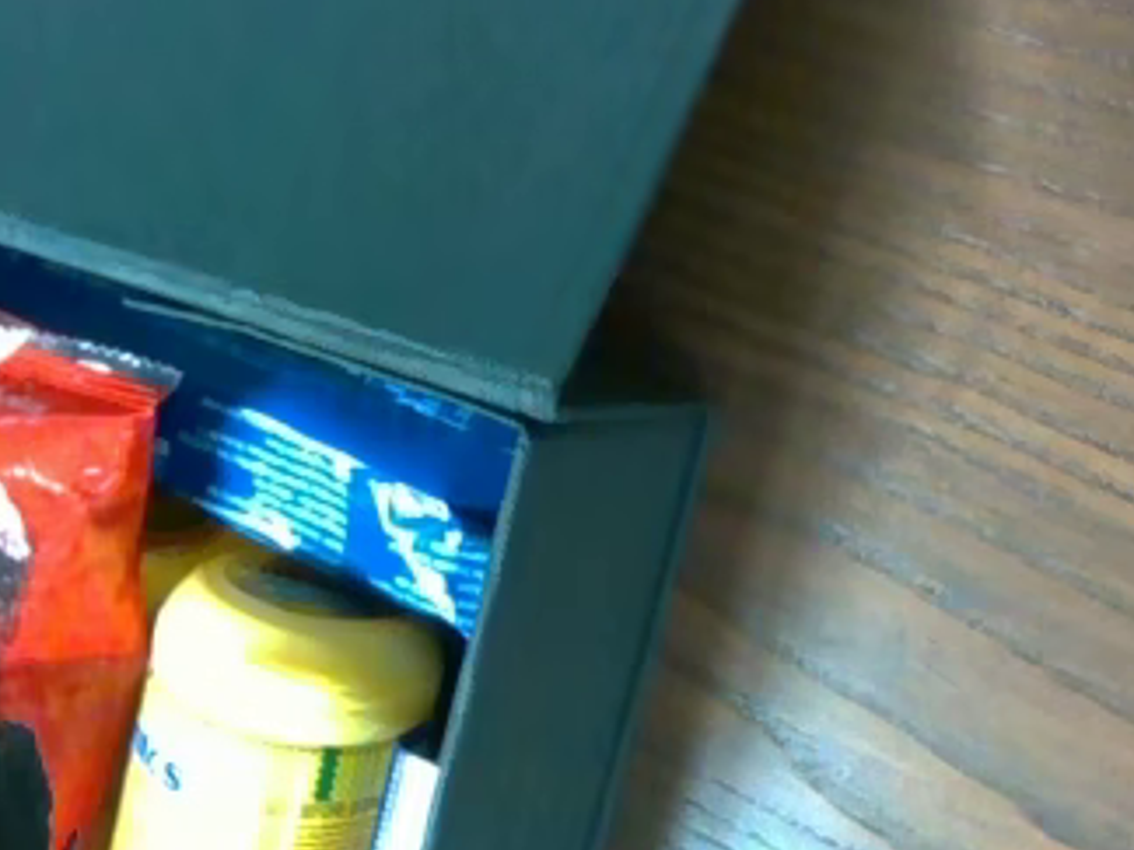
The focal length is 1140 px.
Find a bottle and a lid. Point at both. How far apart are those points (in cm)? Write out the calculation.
Bottle: pixel (295, 673), depth ~ 20.8 cm
Lid: pixel (250, 33), depth ~ 19.7 cm
Difference across the image ~ 11.4 cm
Depth difference = 20.8 - 19.7 = 1.1 cm
Total distance = sqrt(difference across the image**2 + depth difference**2) = sqrt(11.4**2 + 1.1**2) = 11.5 cm
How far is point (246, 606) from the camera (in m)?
0.216
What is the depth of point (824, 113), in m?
0.219
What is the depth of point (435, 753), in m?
0.222
